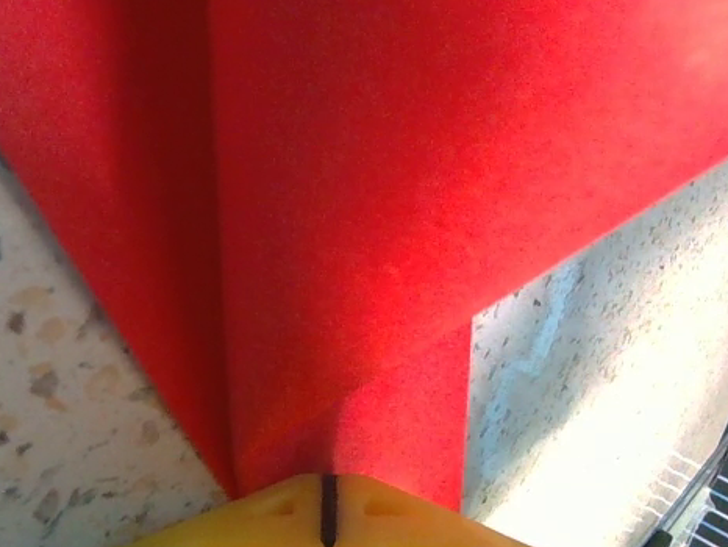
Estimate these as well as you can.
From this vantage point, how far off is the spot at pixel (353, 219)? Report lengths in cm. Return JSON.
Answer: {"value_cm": 7}
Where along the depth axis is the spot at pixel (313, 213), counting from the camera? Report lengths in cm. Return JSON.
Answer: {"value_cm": 7}
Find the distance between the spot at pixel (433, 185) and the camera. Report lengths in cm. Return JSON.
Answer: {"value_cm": 8}
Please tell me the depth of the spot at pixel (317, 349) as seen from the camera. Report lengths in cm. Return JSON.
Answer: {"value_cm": 8}
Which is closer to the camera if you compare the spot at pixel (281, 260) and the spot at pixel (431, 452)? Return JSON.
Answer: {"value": "spot at pixel (281, 260)"}
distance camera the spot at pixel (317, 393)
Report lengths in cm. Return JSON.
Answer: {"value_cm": 8}
